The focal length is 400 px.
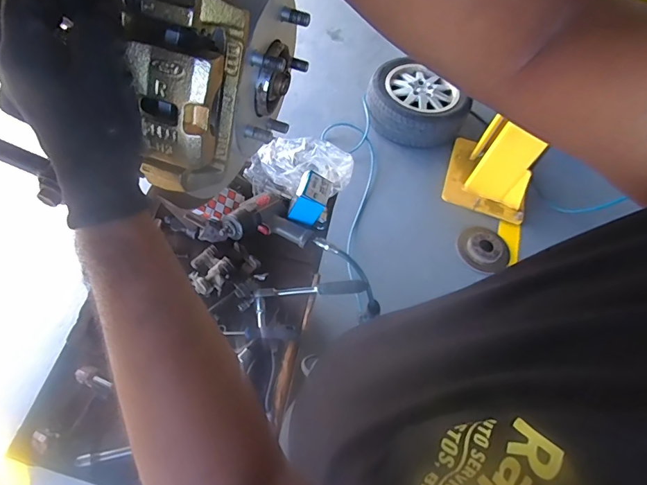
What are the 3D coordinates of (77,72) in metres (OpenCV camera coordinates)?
(-0.140, -0.097, 0.211)

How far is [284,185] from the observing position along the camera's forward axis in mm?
986

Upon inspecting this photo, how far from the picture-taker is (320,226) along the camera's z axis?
1.008 metres

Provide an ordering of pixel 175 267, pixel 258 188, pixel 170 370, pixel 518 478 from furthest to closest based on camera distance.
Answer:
pixel 258 188 → pixel 175 267 → pixel 170 370 → pixel 518 478

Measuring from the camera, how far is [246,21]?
26.8 centimetres

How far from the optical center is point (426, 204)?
2159 mm

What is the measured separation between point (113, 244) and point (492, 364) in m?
0.240

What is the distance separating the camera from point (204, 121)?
0.273 m

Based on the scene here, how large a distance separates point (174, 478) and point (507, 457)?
0.178 metres

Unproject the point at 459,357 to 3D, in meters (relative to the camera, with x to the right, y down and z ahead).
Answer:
(0.087, 0.075, 0.277)

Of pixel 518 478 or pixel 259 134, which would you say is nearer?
pixel 518 478

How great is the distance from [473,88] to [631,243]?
148 mm

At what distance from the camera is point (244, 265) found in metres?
0.903

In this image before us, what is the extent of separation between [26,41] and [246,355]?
26.66 inches

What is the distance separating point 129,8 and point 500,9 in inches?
9.45

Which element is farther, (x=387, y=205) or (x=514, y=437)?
(x=387, y=205)

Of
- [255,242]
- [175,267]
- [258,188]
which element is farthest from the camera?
[258,188]

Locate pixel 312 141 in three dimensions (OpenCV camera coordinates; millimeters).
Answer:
(-32, -244, 968)

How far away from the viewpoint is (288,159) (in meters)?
0.968

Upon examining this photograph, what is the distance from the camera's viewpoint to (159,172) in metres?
0.310

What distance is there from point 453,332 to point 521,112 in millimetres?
170

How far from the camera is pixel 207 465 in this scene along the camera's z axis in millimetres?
233
